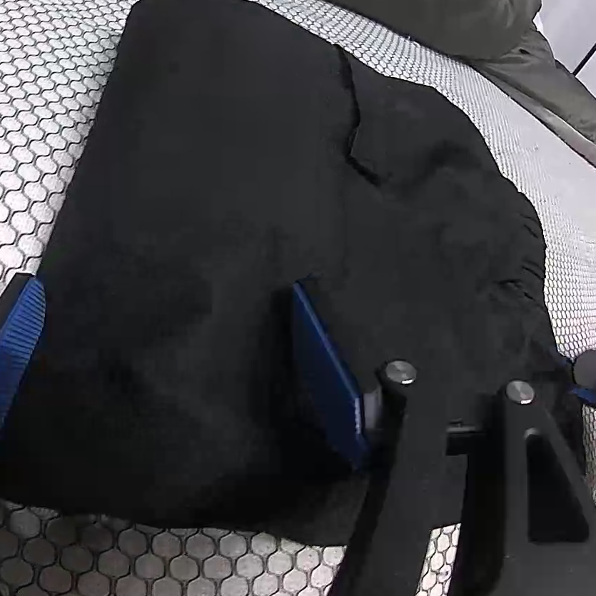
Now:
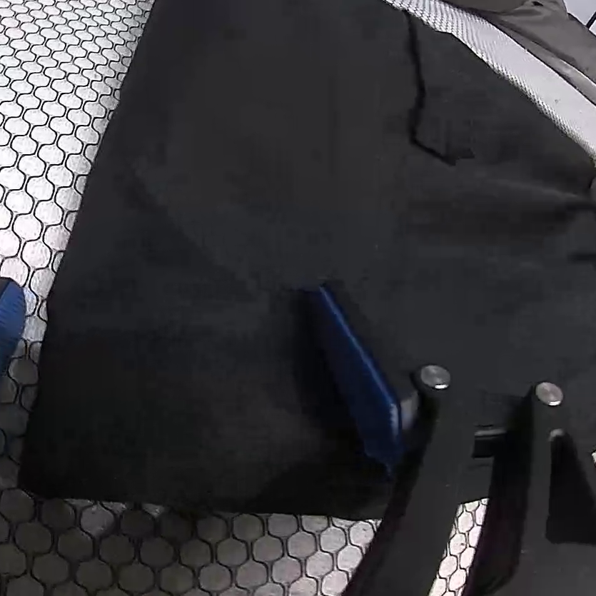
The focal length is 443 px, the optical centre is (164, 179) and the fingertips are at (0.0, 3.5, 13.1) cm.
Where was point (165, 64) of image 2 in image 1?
[134, 99]
